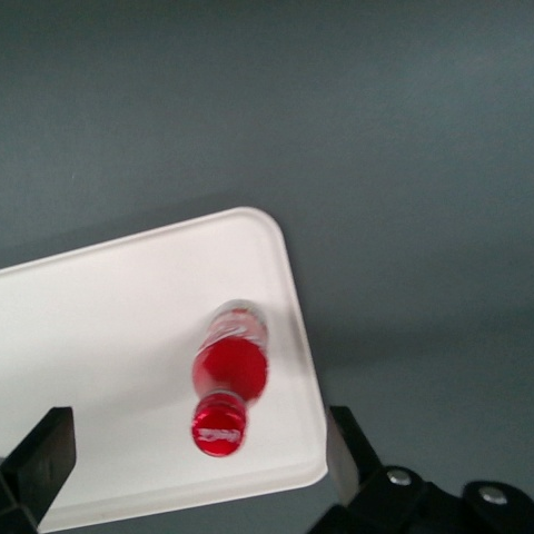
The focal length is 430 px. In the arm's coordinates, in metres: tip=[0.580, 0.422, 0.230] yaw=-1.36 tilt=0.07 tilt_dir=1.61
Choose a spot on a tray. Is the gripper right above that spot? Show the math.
Tray: pixel (83, 333)
Going straight down, the gripper lands at: (231, 296)
Error right in the picture ≈ -0.138 m
Error up in the picture ≈ -0.033 m
Picture right, in the arm's axes = (cos(yaw), sin(yaw)) = (cos(-1.36), sin(-1.36)) = (0.209, -0.978)
Picture up, in the arm's axes = (-sin(yaw), cos(yaw)) = (0.978, 0.209)
Move = error right × picture right + error up × picture up = -0.138 × (0.209, -0.978) + (-0.033) × (0.978, 0.209) = (-0.061, 0.128) m
New position = tip + move = (0.580, 0.422) + (-0.061, 0.128) = (0.519, 0.550) m
Length of the move = √((-0.061)² + 0.128²) = 0.142 m
Lined up (within 0.02 m)? 0.142 ≥ 0.02, so no
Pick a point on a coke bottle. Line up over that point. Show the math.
Coke bottle: pixel (226, 384)
Going straight down, the gripper lands at: (231, 296)
Error right in the picture ≈ 0.004 m
Error up in the picture ≈ -0.025 m
Picture right, in the arm's axes = (cos(yaw), sin(yaw)) = (cos(-1.36), sin(-1.36)) = (0.209, -0.978)
Picture up, in the arm's axes = (-sin(yaw), cos(yaw)) = (0.978, 0.209)
Move = error right × picture right + error up × picture up = 0.004 × (0.209, -0.978) + (-0.025) × (0.978, 0.209) = (-0.024, -0.009) m
New position = tip + move = (0.580, 0.422) + (-0.024, -0.009) = (0.556, 0.413) m
Length of the move = √((-0.024)² + (-0.009)²) = 0.026 m
Lined up already (within 0.02 m)? 0.026 ≥ 0.02, so no
